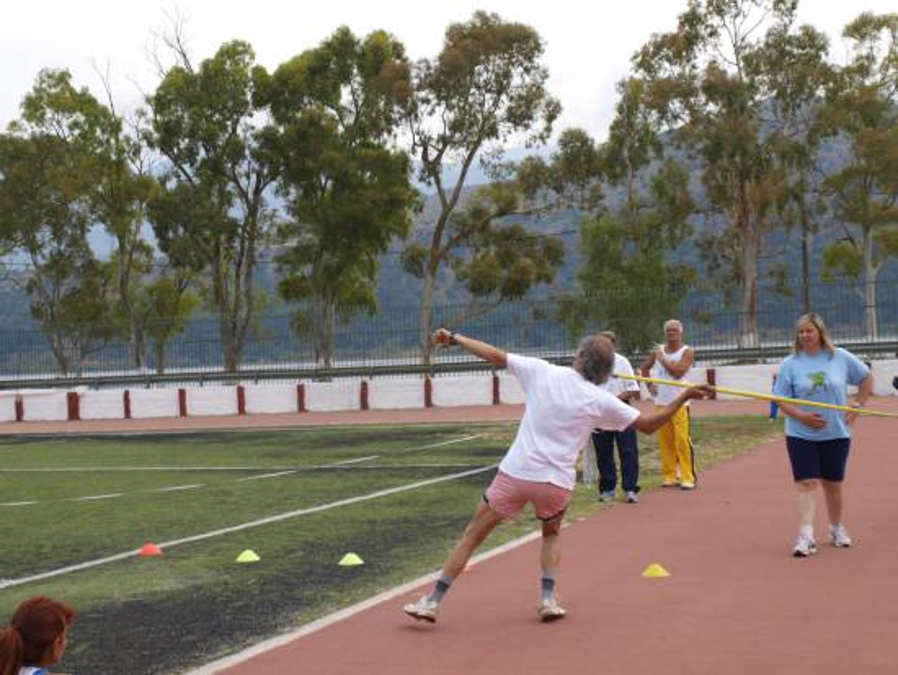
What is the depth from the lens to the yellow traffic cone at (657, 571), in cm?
907.8
